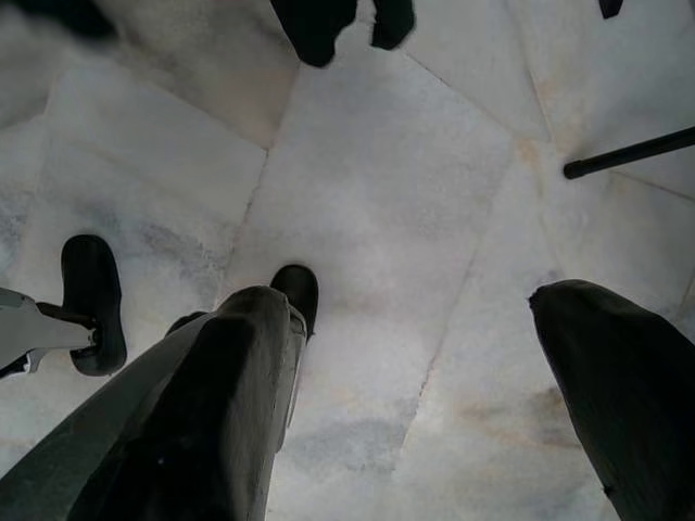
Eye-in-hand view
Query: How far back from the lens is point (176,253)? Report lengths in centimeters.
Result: 57.4 cm, roughly.
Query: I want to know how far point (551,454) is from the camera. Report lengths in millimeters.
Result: Depth: 645 mm.
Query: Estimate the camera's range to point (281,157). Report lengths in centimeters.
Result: Close to 56.4 cm.
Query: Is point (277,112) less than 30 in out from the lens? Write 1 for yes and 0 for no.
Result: 1
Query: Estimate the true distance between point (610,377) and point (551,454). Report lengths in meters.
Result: Roughly 0.686 m in a straight line.
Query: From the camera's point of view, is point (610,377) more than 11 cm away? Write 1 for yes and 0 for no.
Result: 0
